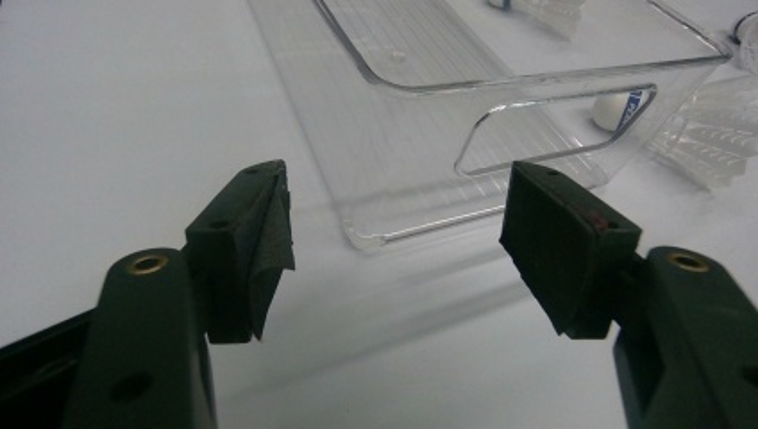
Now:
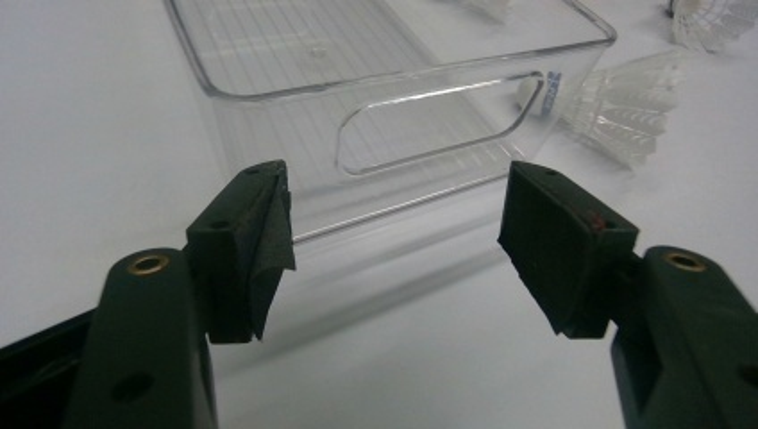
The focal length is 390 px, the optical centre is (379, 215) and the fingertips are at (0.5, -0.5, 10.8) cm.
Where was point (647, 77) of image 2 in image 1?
[741, 98]
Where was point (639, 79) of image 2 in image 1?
[731, 100]
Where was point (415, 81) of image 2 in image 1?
[546, 85]
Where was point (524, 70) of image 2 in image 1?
[642, 82]
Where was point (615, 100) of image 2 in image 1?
[703, 120]
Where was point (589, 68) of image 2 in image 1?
[697, 84]
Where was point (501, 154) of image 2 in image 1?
[582, 168]
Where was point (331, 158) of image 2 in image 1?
[456, 156]
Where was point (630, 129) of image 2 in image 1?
[717, 149]
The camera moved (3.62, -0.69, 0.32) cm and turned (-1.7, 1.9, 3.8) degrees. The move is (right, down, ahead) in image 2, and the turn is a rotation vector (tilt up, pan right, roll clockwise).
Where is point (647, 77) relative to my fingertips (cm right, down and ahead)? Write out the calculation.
Same point in image 1: (741, 98)
Lens distortion: small
Corrected for the turn = (741, 98) rotated by (1.7, -1.9, -3.8) degrees = (712, 66)
Shift in x = 712 - 647 = 65 px
Pixels from centre = 712 - 379 = 333 px
Depth = (focal length * move right - pixels from centre * move ahead) / shift = (390 * 3.62 - 333 * 0.32) / 65 = (1411.8 - 106.56) / 65 = 1305.24 / 65 = 20.1 cm
Right of the camera ≈ 14.0 cm
Down from the camera ≈ -7.1 cm
From the fingertips = (right, down, depth) - fingertips = (14.0, -7.1, 20.1) - (0.5, -0.5, 10.8) = (13.5, -6.6, 9.3) cm
Between the fingers? no
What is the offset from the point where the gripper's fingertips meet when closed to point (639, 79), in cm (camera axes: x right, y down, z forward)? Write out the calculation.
Same point in image 1: (731, 100)
Lens distortion: small
Corrected for the turn = (731, 100) rotated by (1.7, -1.9, -3.8) degrees = (703, 68)
Shift in x = 703 - 639 = 64 px
Pixels from centre = 703 - 379 = 324 px
Depth = (focal length * move right - pixels from centre * move ahead) / shift = (390 * 3.62 - 324 * 0.32) / 64 = (1411.8 - 103.68) / 64 = 1308.12 / 64 = 20.4 cm
Right of the camera = (x - centre x) * depth / focal length = (639 - 379) * 20.4 / 390 = 13.6 cm
Down from the camera = (y - centre y) * depth / focal length = (79 - 215) * 20.4 / 390 = -7.1 cm
From the fingertips = (right, down, depth) - fingertips = (13.6, -7.1, 20.4) - (0.5, -0.5, 10.8) = (13.1, -6.6, 9.6) cm
Between the fingers? no
